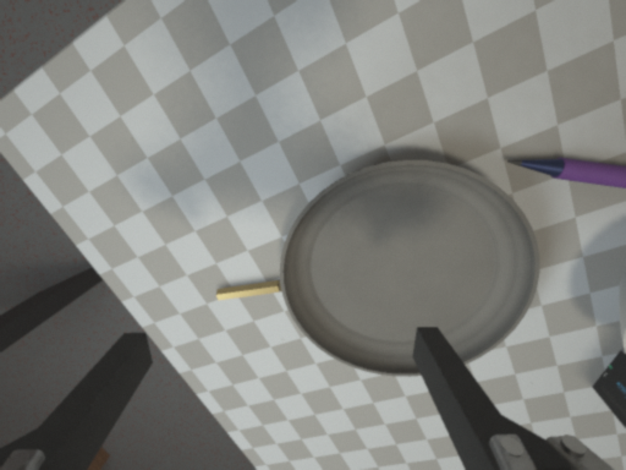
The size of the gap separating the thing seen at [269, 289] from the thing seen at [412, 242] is 1.0 centimetres.
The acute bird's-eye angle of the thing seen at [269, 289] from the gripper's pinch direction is 14 deg.
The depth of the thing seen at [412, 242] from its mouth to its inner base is 1.5 centimetres.
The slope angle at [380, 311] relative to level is 0 deg.
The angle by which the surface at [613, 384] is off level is 90 deg.
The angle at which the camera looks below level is 65 deg.
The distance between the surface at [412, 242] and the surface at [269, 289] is 9.9 centimetres.
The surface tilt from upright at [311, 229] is 60 deg.
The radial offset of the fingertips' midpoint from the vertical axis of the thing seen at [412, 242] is 5.6 centimetres.
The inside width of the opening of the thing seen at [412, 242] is 14.3 centimetres.
